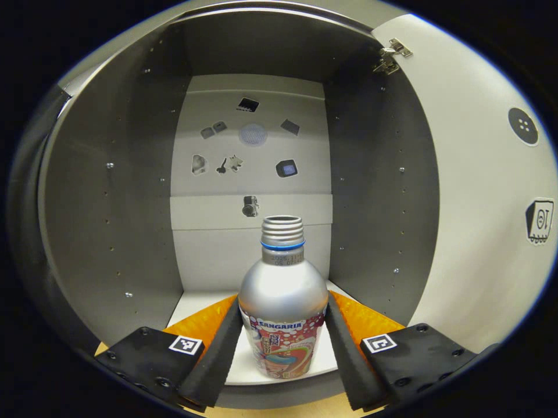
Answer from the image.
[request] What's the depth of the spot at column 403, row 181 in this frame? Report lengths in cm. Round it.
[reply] 22cm
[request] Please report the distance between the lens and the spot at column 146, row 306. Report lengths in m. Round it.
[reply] 0.18m
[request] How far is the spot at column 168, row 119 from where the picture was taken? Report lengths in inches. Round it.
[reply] 11in
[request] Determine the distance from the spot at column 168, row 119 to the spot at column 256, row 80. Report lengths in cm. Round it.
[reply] 27cm
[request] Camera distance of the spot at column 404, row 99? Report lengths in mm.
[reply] 178mm
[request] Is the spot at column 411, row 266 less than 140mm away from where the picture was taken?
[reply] no
